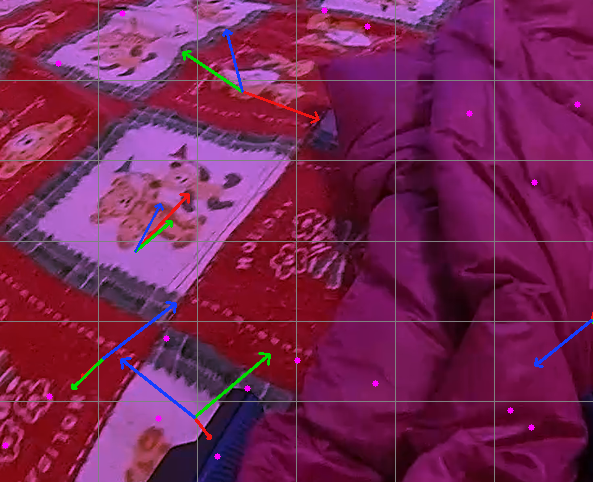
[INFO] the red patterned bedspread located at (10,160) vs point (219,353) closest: point (219,353)
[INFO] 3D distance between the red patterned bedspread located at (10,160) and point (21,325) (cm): 8.9
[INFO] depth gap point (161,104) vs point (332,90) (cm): 5.0
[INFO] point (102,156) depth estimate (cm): 19.4
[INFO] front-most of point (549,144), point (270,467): point (270,467)
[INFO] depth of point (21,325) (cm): 13.8
